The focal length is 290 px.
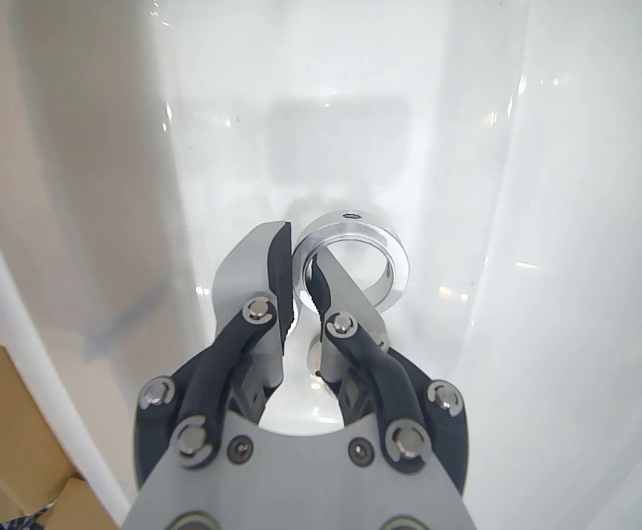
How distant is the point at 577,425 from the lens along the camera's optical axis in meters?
0.206

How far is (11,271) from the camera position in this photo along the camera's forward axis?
0.079 meters

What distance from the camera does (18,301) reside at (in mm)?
82

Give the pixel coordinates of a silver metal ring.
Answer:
(373, 244)

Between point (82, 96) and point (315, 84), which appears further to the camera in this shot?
point (315, 84)

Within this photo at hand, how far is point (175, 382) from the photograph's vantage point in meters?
0.072

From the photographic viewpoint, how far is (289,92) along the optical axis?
0.426 feet

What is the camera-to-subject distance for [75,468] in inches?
12.74

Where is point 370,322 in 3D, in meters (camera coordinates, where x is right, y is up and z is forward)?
(0.015, -0.018, 0.091)

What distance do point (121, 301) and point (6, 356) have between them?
0.253 meters

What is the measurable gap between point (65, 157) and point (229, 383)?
0.101m

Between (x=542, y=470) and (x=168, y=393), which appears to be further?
(x=542, y=470)

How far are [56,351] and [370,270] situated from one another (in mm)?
142

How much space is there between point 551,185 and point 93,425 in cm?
23.6

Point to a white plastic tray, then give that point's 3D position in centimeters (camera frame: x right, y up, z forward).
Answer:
[345,81], at (1.1, 8.4, 12.6)

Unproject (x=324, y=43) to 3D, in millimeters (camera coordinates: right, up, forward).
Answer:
(2, 98, 120)

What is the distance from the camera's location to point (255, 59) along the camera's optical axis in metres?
0.124

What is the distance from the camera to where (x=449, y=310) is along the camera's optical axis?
17.3 centimetres

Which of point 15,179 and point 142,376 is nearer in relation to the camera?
point 15,179
